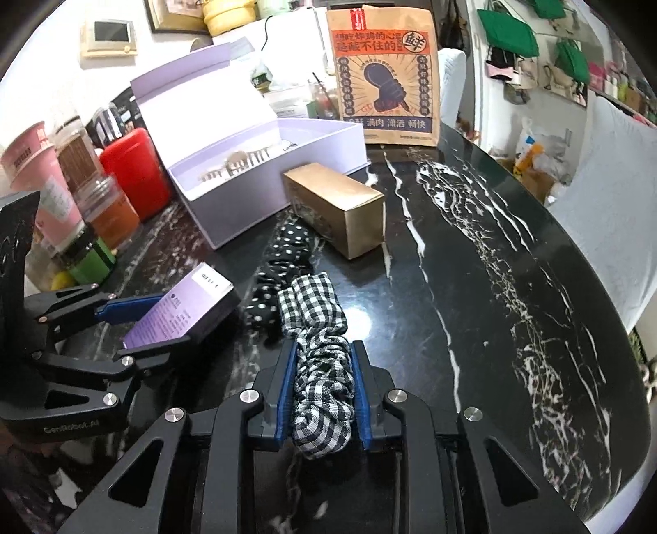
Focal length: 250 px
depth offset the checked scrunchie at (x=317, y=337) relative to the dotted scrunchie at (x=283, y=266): -5.9 cm.
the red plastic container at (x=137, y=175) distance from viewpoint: 29.8 cm.
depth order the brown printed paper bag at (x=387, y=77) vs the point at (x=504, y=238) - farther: The brown printed paper bag at (x=387, y=77).
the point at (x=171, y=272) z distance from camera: 23.1 cm.
